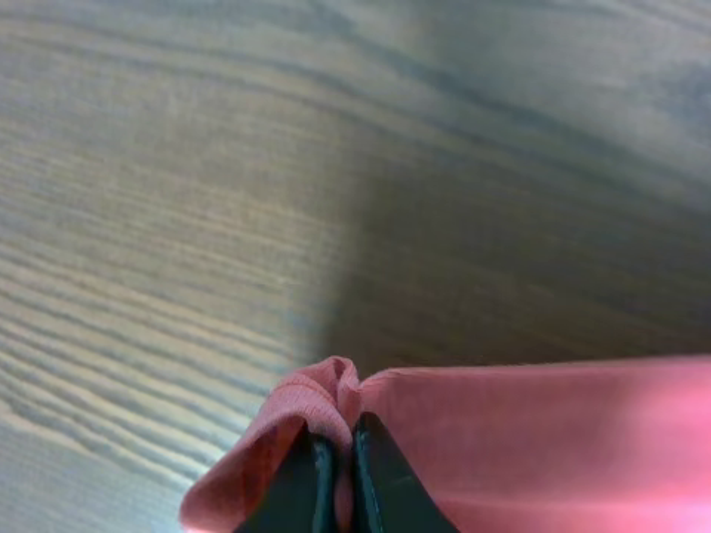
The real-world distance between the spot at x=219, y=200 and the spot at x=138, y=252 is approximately 4.9 cm.
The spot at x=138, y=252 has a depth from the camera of 23.9 cm.
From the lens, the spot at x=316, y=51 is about 25.2 cm away.
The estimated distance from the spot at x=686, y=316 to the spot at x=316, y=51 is 22.2 cm.
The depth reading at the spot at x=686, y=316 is 22.3 cm.
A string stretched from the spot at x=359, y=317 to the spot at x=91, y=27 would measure 21.8 cm.
